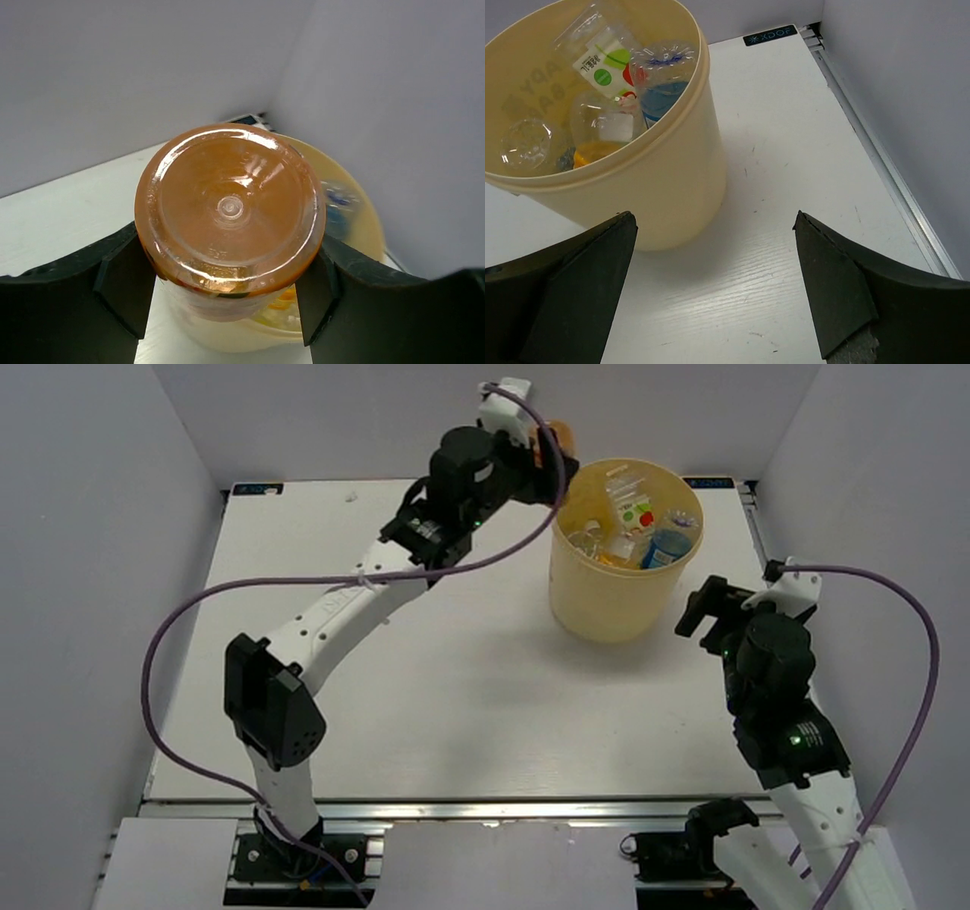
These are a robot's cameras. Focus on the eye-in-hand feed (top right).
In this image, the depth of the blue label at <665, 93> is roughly 25 cm.
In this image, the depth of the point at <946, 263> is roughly 38 cm.
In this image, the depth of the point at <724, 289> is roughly 39 cm.
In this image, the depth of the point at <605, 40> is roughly 28 cm.
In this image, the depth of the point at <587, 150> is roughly 30 cm.
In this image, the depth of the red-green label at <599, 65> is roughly 29 cm.
